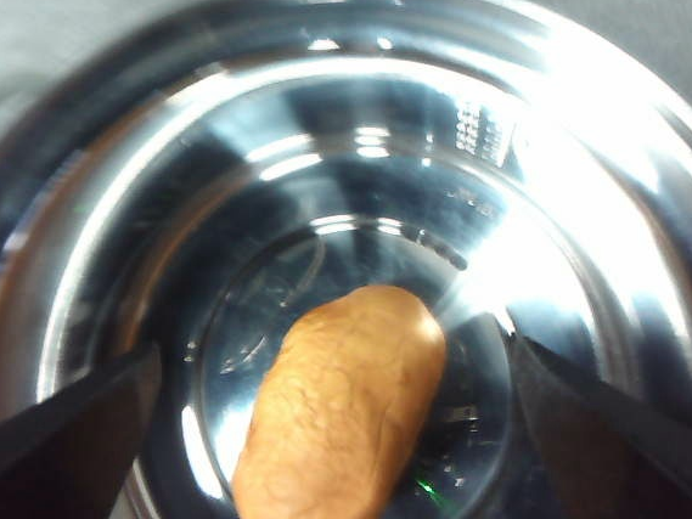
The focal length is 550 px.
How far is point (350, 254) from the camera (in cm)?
23.1
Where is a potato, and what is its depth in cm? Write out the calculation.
Position in the image: (349, 385)
Opposite edges: (263, 382), (416, 438)
Apparent size = sqrt((416 - 263)**2 + (438 - 382)**2) = 163 px
Actual size ~ 4.9 cm
Distance = focal length * actual size / apparent size = 550 * 4.9 / 163 = 16.5 cm
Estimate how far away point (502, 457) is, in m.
0.207
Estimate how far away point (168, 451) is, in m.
0.225
